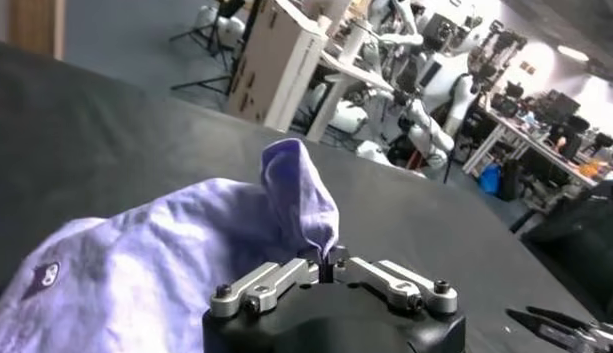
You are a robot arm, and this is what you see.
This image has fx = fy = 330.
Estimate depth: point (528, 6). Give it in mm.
5874 mm
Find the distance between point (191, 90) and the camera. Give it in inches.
94.6 in
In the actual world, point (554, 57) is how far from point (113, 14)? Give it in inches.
241.6 in
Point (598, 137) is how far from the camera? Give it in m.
4.274 m
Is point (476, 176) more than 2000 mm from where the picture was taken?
yes
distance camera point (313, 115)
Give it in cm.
258.0 cm
